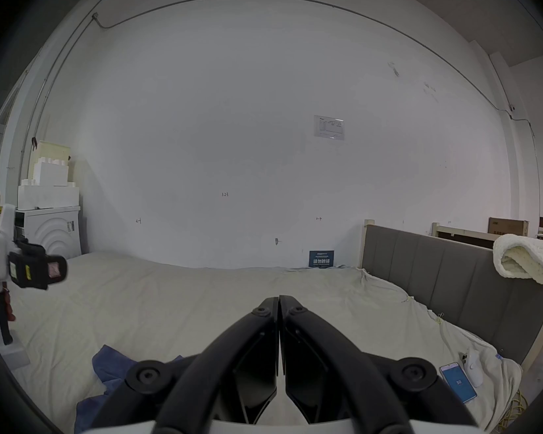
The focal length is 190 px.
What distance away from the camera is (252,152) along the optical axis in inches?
45.15

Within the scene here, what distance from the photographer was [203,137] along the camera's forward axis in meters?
1.115

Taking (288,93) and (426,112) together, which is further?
(426,112)

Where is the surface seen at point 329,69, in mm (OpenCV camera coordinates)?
(439, -1171, 1129)

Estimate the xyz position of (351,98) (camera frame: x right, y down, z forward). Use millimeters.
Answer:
(597, -914, 1159)

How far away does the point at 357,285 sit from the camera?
0.836m

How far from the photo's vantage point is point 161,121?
108.1cm

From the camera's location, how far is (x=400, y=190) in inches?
48.59

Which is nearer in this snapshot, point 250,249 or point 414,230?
point 250,249

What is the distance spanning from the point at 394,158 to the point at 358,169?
1.237ft

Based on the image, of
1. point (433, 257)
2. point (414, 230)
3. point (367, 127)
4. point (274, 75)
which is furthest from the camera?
point (414, 230)

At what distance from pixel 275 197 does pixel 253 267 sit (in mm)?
464

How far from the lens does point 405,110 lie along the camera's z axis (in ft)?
3.905

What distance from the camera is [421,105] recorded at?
1.196 m

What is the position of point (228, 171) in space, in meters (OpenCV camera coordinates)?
(-0.277, -0.288, 1.144)

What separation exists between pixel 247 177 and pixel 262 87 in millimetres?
674

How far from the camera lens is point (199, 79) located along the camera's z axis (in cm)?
107.5

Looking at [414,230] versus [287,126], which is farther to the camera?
[414,230]

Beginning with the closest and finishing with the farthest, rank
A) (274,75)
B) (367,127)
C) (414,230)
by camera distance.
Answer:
(274,75), (367,127), (414,230)

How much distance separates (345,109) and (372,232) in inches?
35.83

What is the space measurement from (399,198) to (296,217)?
85.9 cm

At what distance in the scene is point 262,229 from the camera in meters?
1.184

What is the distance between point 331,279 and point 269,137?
94.5cm
